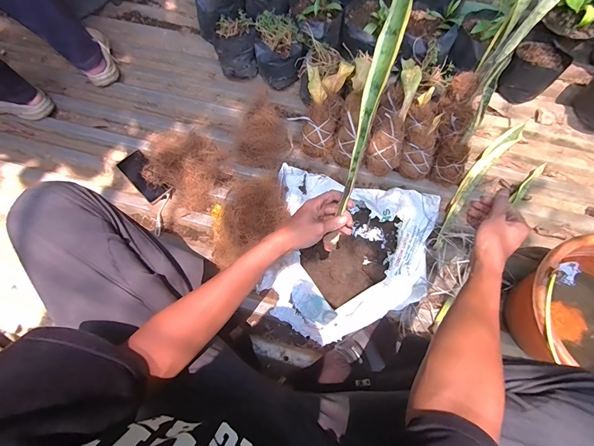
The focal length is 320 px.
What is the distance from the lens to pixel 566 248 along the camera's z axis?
23.02 inches

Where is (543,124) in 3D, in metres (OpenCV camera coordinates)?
(0.675, -0.270, 0.878)

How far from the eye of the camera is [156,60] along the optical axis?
1019 millimetres

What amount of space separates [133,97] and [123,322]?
778mm

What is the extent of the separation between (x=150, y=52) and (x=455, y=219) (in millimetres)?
1036

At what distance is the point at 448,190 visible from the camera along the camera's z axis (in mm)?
824

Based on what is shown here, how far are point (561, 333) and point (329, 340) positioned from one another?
0.473m

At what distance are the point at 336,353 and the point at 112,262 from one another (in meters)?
0.429

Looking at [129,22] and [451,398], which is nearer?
[451,398]

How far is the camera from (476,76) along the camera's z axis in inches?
29.47

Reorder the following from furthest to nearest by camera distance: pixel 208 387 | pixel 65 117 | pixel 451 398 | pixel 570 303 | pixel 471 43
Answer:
pixel 65 117 → pixel 471 43 → pixel 570 303 → pixel 208 387 → pixel 451 398

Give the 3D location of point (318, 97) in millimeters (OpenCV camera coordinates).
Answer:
(52, -302, 771)

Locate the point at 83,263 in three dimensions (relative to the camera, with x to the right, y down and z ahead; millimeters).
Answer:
(-280, 53, 420)

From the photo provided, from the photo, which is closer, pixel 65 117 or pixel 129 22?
pixel 65 117

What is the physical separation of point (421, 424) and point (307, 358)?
41.4 cm

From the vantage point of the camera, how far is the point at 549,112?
0.894 m

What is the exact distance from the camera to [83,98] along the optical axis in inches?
38.58

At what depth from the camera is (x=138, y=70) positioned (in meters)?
0.999

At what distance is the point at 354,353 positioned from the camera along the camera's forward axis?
62.6 cm

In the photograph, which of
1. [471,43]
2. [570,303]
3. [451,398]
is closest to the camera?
[451,398]

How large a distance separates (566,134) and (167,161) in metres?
1.053

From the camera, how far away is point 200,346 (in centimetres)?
42.7

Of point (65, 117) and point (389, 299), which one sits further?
point (65, 117)
